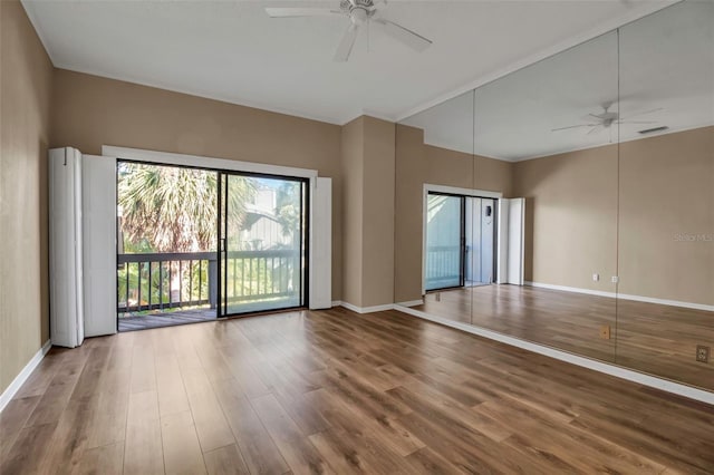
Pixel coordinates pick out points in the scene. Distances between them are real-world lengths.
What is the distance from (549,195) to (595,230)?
26.3 inches

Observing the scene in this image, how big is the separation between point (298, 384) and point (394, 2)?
3.12 meters

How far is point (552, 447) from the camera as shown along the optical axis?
178 cm

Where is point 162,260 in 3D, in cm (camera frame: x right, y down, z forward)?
(-310, 36, 512)

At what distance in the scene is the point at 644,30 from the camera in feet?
8.43

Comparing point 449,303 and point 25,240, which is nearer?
point 25,240

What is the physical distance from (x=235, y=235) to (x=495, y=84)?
386cm

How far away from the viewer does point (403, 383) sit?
2582 millimetres

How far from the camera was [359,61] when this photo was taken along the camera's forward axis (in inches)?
135

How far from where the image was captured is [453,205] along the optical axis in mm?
4590

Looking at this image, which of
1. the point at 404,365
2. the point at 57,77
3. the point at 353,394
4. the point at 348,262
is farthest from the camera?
the point at 348,262

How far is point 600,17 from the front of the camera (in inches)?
105

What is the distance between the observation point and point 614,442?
1840mm

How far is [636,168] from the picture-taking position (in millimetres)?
2658

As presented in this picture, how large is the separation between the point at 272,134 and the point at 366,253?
226cm

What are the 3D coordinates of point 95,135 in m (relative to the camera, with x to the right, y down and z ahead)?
(-3.01, -1.18, 3.70)

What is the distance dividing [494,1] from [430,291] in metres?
3.50

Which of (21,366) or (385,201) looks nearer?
(21,366)

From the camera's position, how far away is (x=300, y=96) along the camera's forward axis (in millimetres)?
4328

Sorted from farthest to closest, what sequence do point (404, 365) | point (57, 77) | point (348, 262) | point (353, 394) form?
point (348, 262) → point (57, 77) → point (404, 365) → point (353, 394)

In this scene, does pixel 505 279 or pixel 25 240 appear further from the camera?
pixel 505 279

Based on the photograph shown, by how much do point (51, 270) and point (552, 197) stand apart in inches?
206

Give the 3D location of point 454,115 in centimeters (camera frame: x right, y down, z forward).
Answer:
(132, -165, 434)
